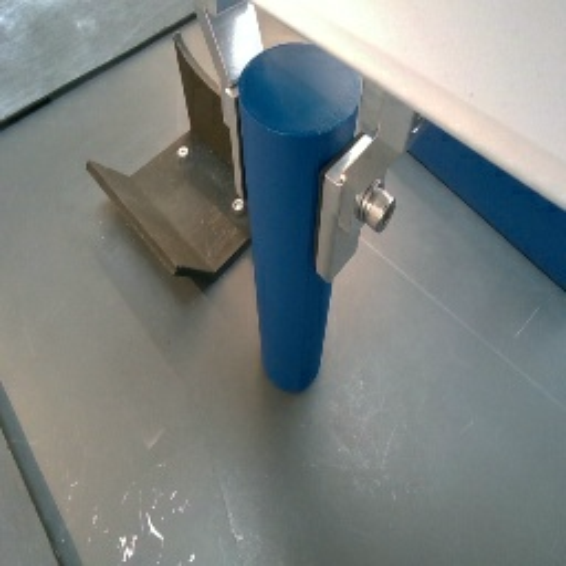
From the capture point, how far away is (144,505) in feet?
0.641

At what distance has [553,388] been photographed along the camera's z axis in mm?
218

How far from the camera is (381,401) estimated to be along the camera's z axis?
0.715 feet

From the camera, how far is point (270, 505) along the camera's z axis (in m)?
0.194

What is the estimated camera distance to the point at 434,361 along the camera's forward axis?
22.8 cm

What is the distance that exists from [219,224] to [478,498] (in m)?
0.221

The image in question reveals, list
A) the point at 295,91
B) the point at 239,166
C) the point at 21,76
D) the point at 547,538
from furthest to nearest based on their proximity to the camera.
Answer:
the point at 21,76 → the point at 547,538 → the point at 239,166 → the point at 295,91

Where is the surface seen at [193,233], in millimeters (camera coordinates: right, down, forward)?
(-66, -30, 275)

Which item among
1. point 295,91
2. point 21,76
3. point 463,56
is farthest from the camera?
point 21,76

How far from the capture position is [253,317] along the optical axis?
24.8 centimetres

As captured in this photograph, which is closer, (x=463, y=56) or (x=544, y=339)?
(x=463, y=56)

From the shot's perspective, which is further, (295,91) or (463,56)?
(295,91)

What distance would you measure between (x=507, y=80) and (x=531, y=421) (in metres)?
0.209

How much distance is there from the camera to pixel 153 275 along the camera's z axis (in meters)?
0.267

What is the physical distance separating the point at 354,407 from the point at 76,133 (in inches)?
13.16

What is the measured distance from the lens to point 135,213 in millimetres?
251

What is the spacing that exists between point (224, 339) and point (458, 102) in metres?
0.196

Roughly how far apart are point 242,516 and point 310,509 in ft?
0.126

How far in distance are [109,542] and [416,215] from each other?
275 millimetres

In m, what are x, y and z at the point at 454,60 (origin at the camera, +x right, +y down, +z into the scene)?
(0.034, -0.032, 0.065)

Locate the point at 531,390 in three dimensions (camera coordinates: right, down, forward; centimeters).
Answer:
(16.3, 5.1, 21.8)

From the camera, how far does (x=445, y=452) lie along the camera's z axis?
20.3 cm

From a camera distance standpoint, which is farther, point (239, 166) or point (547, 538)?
point (547, 538)
